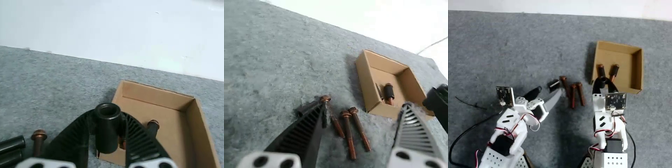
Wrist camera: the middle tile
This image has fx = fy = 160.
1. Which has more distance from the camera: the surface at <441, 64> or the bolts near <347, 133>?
The surface at <441, 64>.
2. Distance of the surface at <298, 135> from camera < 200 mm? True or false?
True.
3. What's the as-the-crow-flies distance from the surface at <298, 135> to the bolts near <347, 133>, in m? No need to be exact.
0.16 m.
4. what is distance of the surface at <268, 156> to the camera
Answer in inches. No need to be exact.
3 in.
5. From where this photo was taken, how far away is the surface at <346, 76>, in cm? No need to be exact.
34 cm.
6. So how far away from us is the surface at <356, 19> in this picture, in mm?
477 mm.
